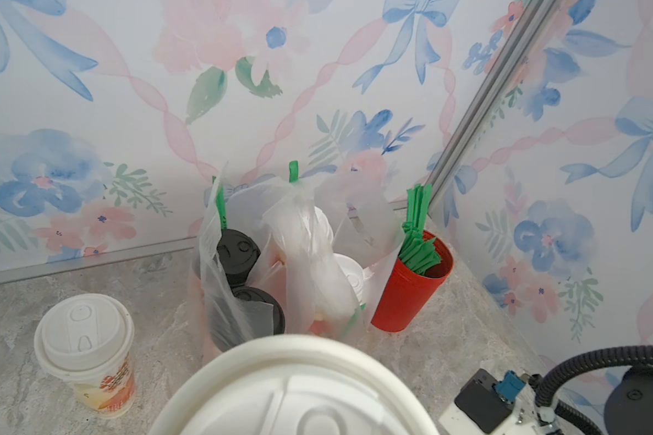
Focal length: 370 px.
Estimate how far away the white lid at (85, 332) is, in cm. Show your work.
True span ≈ 7.7 cm
Edge pixels: (70, 297), (99, 365)
Apparent span = √((99 - 70)² + (365 - 297)²) = 74 px
Distance from the camera = focal length · true span / apparent span = 370 · 7.7 / 74 = 38.5 cm
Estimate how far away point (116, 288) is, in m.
0.60
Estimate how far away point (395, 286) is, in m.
0.60
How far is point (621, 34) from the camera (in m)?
0.57
